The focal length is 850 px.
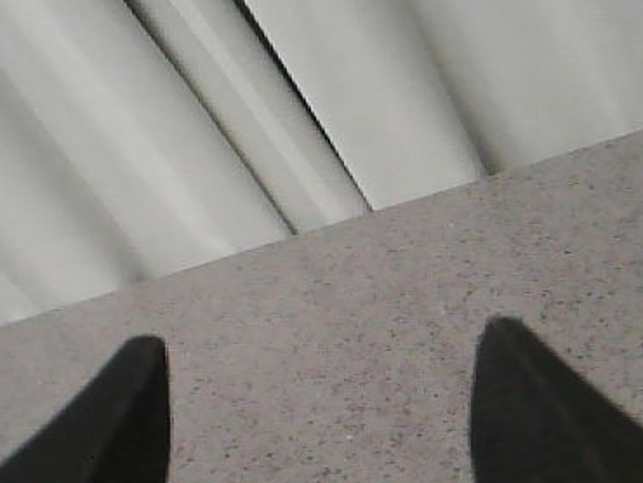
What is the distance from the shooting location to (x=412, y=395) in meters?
0.48

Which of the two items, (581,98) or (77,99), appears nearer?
(581,98)

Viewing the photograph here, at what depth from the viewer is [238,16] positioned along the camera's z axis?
1.949 feet

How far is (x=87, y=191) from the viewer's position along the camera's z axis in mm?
766

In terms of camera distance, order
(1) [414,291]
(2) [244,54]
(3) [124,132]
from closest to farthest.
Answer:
(1) [414,291] → (2) [244,54] → (3) [124,132]

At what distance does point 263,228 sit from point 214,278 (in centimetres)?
5.8

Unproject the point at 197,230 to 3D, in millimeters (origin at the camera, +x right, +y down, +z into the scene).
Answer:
(-107, -10, 731)

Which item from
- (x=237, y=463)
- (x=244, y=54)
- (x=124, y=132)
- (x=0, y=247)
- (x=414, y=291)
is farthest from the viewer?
(x=0, y=247)

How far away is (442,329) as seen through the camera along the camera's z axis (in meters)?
0.51

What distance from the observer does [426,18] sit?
0.58m

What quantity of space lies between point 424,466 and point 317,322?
168 millimetres

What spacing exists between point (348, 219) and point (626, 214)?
0.758 ft

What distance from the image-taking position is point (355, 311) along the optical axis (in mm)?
568

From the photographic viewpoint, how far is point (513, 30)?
1.852 feet

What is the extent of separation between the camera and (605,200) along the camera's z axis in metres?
0.52

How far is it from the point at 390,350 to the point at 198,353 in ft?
0.56

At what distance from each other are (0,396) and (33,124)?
233 millimetres

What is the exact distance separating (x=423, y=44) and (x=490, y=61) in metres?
0.05

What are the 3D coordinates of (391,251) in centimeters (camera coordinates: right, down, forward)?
(5.0, 0.7, 60.2)

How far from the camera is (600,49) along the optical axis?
53.6 cm

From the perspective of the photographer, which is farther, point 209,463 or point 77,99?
point 77,99

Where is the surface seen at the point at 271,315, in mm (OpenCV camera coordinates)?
(-35, 52, 617)

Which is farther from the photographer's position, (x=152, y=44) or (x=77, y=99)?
(x=77, y=99)
